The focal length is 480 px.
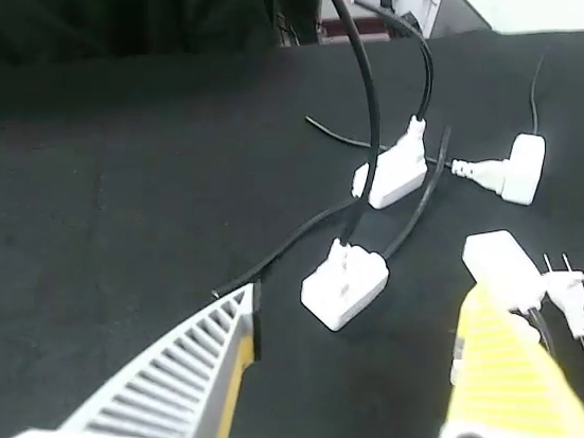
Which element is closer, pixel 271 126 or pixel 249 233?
pixel 249 233

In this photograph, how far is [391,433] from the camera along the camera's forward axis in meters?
0.240

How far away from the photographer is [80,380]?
0.253 m

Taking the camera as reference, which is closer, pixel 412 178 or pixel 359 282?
pixel 359 282

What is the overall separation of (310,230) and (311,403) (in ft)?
0.365

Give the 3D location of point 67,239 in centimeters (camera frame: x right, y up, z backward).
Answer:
(-14.4, -1.3, -30.9)

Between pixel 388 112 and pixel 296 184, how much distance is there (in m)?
0.112

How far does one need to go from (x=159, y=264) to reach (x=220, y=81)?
19.1 cm

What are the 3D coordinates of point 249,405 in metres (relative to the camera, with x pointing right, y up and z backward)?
(-0.022, -0.095, -0.246)

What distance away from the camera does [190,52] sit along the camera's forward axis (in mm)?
455

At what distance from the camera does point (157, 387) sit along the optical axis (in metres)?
0.089

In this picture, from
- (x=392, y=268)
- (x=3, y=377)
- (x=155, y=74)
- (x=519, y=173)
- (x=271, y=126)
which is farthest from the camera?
(x=155, y=74)

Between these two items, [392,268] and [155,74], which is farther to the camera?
[155,74]

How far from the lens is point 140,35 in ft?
1.432

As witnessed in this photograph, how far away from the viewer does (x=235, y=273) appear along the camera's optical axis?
0.295 metres

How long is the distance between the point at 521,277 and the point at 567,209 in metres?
0.086

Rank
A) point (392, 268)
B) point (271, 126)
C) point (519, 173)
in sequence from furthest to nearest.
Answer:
point (271, 126) > point (519, 173) > point (392, 268)

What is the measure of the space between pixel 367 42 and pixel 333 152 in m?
0.157

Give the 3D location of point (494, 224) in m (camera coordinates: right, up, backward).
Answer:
(0.137, -0.004, -0.324)

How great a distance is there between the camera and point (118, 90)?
0.405m

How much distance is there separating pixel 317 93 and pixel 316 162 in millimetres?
84

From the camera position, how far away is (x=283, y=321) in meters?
0.275

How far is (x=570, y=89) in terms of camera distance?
0.420m
